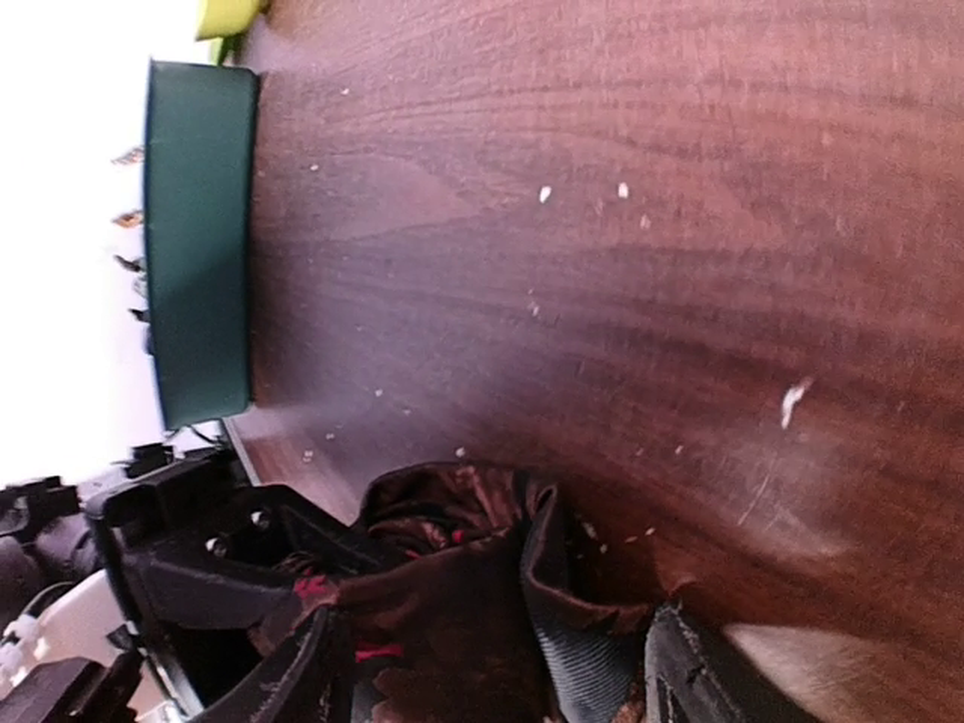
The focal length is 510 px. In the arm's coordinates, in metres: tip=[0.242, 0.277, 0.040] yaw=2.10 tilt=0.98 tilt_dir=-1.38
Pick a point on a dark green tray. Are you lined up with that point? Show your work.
Dark green tray: at (196, 256)
Going straight down, the gripper lands at: (540, 612)
Offset right in the image ~ -0.327 m
Offset up in the image ~ 0.100 m
Image right, in the arm's axes = (cos(yaw), sin(yaw)) = (cos(2.10), sin(2.10)) = (-0.505, 0.863)
Image up, in the arm's axes = (-sin(yaw), cos(yaw)) = (-0.863, -0.505)
Move = offset right * image right + offset up * image up = -0.327 * (-0.505, 0.863) + 0.100 * (-0.863, -0.505) = (0.079, -0.333) m
Target = tip + move = (0.242, 0.277) + (0.079, -0.333) = (0.321, -0.056) m
Length of the move = sqrt(0.079**2 + (-0.333)**2) = 0.342 m
Lined up (within 0.02 m)? 0.342 >= 0.02, so no
